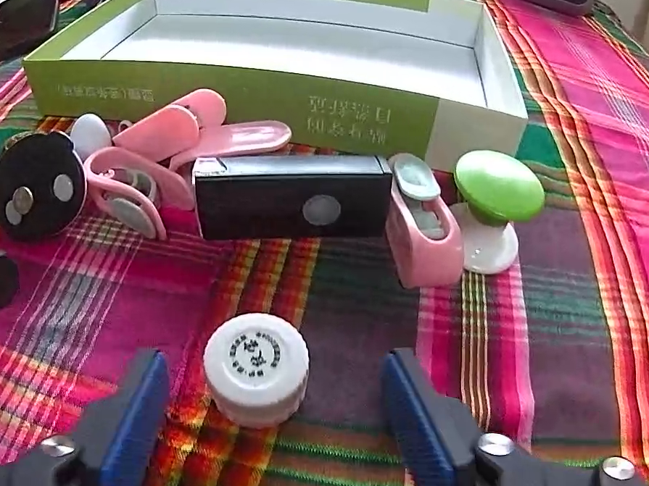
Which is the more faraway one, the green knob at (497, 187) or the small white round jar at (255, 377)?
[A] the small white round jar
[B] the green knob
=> B
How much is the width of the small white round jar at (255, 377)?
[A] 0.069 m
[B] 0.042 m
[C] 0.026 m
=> C
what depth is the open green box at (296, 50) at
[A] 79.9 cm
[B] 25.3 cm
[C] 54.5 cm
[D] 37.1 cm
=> B
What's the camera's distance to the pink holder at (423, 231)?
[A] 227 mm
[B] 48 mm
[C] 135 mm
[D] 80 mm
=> C
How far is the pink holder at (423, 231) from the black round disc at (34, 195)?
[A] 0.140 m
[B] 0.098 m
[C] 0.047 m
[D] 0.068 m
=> A
